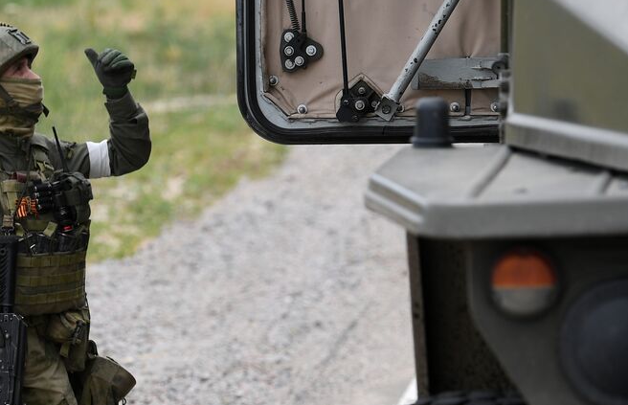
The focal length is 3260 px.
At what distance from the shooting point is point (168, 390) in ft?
51.2

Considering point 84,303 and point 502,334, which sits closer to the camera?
point 502,334

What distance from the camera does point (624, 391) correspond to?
5.70m

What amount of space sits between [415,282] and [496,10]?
339 cm

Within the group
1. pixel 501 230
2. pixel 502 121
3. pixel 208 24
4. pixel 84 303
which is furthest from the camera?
pixel 208 24

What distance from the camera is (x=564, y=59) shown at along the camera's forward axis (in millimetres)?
6669

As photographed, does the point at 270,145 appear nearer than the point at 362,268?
No

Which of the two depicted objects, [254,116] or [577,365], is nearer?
[577,365]

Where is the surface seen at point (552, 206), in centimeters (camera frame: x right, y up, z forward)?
(41, -1, 561)

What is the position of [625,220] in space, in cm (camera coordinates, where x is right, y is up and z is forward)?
(53, -3, 559)

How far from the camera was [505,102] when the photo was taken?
8309mm

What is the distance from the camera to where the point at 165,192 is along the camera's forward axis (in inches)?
981

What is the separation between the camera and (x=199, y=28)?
4206 centimetres

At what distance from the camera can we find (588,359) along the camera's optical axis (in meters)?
5.69

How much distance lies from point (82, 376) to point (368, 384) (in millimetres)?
5450

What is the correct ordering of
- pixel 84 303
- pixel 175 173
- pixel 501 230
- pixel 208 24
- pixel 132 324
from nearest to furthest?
pixel 501 230
pixel 84 303
pixel 132 324
pixel 175 173
pixel 208 24

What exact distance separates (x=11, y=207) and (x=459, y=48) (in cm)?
178

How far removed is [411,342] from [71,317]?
739 centimetres

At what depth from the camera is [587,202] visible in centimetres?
562

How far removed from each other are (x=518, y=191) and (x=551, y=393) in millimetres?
370

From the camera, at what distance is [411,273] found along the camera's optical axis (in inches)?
289

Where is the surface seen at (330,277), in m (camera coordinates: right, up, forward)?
(0.10, -0.46, 20.06)

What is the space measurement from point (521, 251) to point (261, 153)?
22757 millimetres
